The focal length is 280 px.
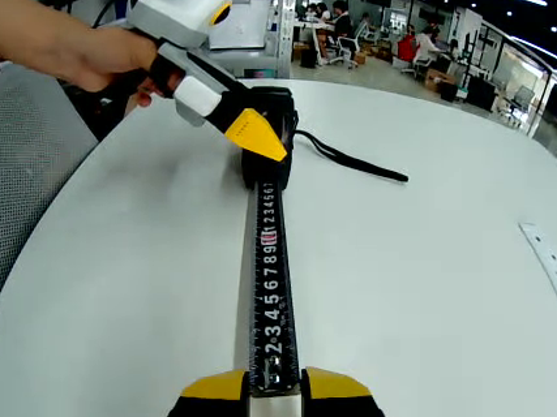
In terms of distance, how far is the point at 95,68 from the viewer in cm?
18.8

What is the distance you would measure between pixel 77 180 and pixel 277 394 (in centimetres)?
32.2

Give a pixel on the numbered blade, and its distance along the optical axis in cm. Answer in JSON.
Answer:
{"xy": [273, 282], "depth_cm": 14.9}

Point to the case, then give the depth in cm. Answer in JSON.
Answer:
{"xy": [274, 112], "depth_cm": 22.4}

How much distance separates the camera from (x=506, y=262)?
206mm

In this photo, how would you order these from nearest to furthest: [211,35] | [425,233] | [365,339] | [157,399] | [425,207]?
[157,399]
[365,339]
[425,233]
[425,207]
[211,35]

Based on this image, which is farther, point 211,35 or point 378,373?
point 211,35

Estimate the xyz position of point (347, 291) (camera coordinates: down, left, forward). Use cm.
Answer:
(5.7, -4.8, 18.0)

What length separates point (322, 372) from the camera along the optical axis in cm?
8.9

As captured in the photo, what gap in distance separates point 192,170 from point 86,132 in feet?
0.710

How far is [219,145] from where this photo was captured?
1.064 ft

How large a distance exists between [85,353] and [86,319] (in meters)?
0.026

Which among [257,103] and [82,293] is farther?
[257,103]

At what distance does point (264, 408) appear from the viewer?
0.120 m

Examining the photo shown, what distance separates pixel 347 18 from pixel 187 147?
4471 millimetres

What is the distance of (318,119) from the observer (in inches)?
15.62

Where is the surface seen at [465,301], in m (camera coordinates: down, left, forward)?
(0.069, -0.149, 0.173)

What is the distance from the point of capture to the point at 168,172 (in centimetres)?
27.8

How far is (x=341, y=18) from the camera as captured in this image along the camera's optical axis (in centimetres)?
350.3
